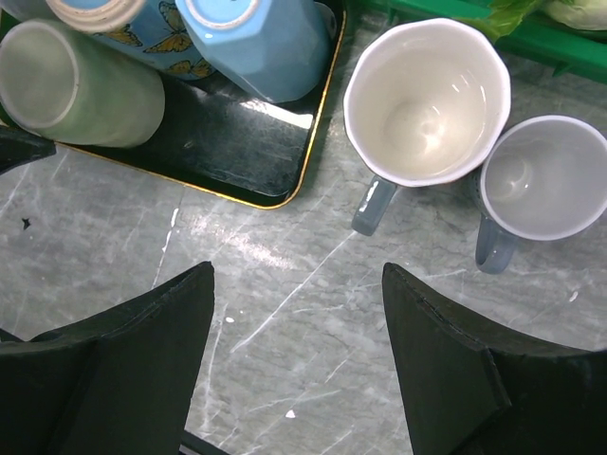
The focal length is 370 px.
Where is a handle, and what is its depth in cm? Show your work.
Location: (380, 191)
Endpoints: (361, 200), (384, 211)
Size in pixels = √((384 − 361)² + (211 − 200)²) = 25 px
True size ≈ 1.5 cm
Depth = focal length × true size ÷ size in pixels = 370 × 1.5 ÷ 25 = 22.2 cm
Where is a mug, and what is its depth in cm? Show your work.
Location: (431, 66)
Endpoints: (367, 49), (450, 181)
Size in pixels = √((450 − 367)² + (181 − 49)²) = 156 px
True size ≈ 8.0 cm
Depth = focal length × true size ÷ size in pixels = 370 × 8.0 ÷ 156 = 19.0 cm
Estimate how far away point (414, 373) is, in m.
0.101
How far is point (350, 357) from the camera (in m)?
0.333
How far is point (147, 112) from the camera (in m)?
0.320
